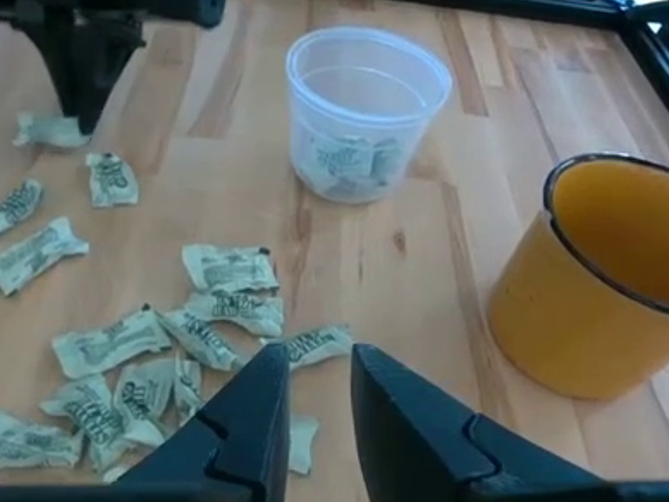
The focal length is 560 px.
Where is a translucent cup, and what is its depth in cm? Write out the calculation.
Location: (372, 83)
Opposite edges: (369, 30), (369, 202)
Apparent size = 202 - 30 = 172 px
True size ≈ 11.9 cm
Distance = focal length * true size / apparent size = 560 * 11.9 / 172 = 38.7 cm
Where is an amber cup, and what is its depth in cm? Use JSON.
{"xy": [638, 267], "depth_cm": 32.9}
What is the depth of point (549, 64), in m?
0.558
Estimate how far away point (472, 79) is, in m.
0.523
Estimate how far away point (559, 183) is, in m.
0.293
